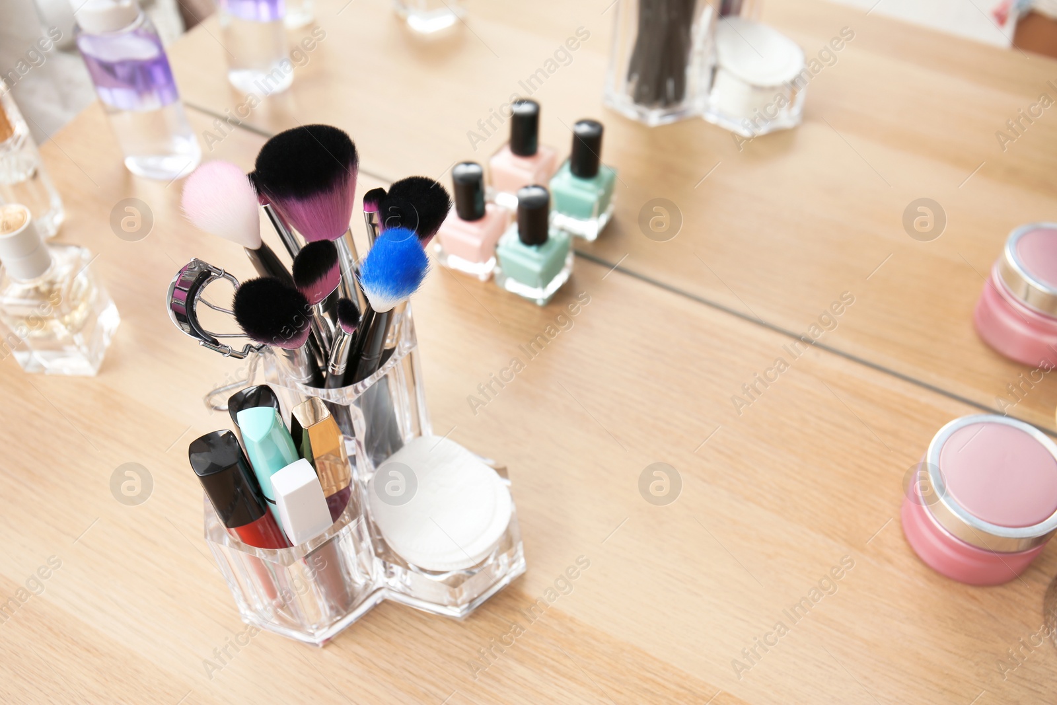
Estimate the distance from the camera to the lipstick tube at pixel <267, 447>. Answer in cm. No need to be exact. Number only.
61
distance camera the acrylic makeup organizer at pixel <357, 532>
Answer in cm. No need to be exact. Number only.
68
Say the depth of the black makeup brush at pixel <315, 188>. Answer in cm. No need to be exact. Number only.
63
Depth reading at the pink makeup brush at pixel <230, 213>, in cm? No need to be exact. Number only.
62
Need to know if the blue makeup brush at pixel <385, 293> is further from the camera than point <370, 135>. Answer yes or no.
no
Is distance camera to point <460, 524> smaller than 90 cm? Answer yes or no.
yes
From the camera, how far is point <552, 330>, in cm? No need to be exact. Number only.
87
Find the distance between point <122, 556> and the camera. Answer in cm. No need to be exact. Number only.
74
